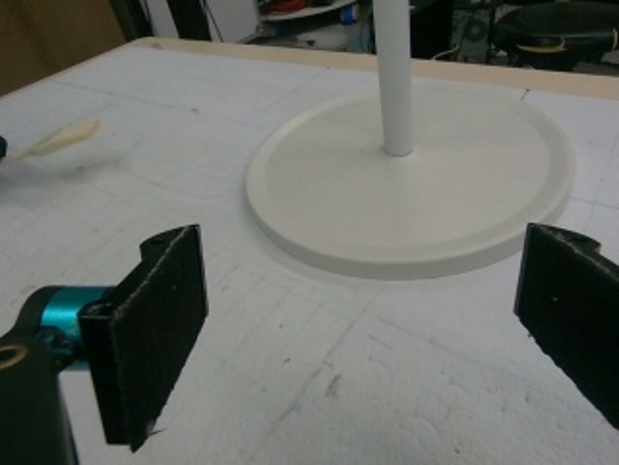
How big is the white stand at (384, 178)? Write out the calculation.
Real size ≈ 19.4 cm
Edge pixels: (246, 178), (571, 178)
Size in the image = 571 - 246 = 325 px
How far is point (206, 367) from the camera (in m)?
0.190
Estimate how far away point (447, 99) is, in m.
0.315
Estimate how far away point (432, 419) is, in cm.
15.6
